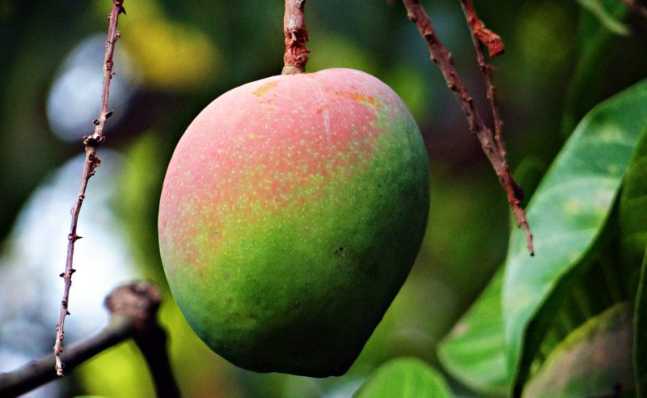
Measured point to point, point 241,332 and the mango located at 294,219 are 4.2 centimeters apart.
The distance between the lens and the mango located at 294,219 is 41.6 centimeters.
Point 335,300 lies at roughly 42.1 centimeters from the camera.
